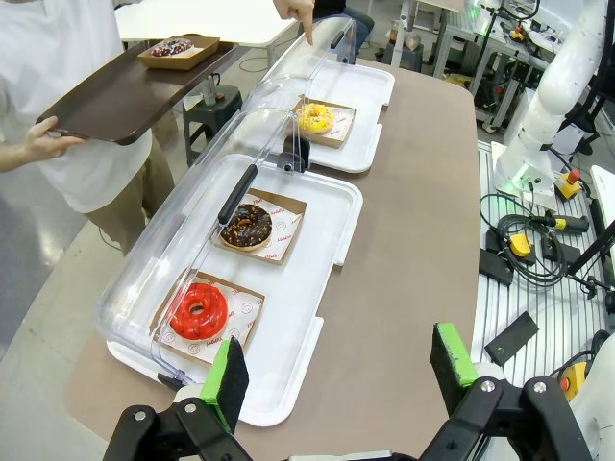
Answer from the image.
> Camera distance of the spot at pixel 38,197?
Around 167.4 centimeters
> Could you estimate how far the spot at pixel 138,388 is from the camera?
Around 47.6 centimeters
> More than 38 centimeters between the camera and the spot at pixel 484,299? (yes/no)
Yes
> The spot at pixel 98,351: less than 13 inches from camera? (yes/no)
No
